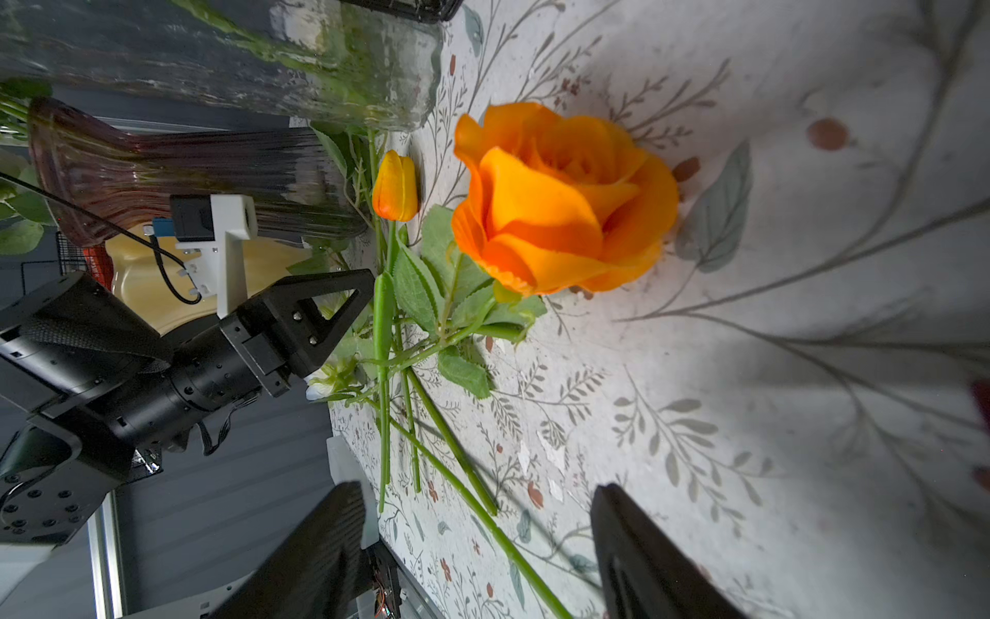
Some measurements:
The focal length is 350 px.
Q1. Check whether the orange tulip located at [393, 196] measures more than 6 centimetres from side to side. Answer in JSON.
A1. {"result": false}

